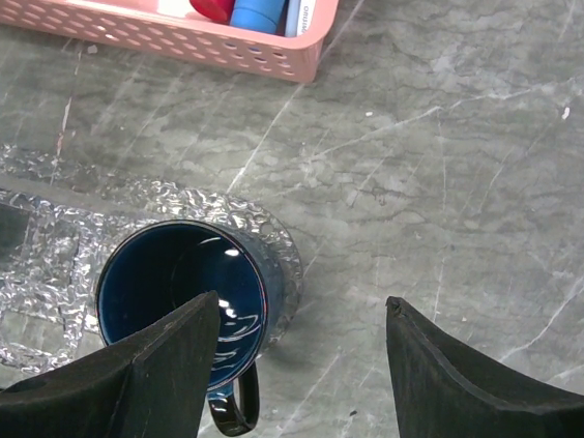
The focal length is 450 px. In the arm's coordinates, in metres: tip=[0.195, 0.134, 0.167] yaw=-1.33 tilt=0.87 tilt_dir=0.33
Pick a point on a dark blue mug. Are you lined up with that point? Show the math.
Dark blue mug: at (181, 259)
Where the gripper would land if lowered vertically: (334, 273)
Offset right in the picture ≈ -0.096 m
Offset up in the picture ≈ 0.011 m
Picture right, in the arm's axes = (cos(yaw), sin(yaw)) = (cos(-1.33), sin(-1.33)) = (0.238, -0.971)
Picture up, in the arm's axes = (-sin(yaw), cos(yaw)) = (0.971, 0.238)
Move = offset right × picture right + offset up × picture up = -0.096 × (0.238, -0.971) + 0.011 × (0.971, 0.238) = (-0.012, 0.096) m
Goal = tip + move = (0.195, 0.134) + (-0.012, 0.096) = (0.183, 0.230) m
Length of the move = √((-0.012)² + 0.096²) = 0.097 m
Lined up (within 0.02 m)? 0.097 ≥ 0.02, so no
